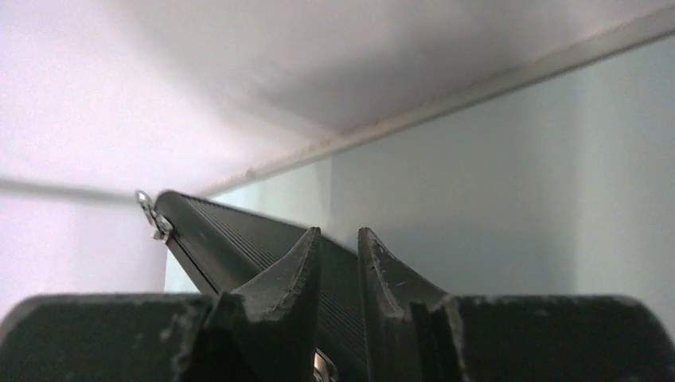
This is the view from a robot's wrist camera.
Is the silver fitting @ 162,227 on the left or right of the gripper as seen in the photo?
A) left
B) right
A
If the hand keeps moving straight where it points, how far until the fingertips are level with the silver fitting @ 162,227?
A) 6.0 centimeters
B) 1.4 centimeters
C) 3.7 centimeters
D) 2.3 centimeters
A
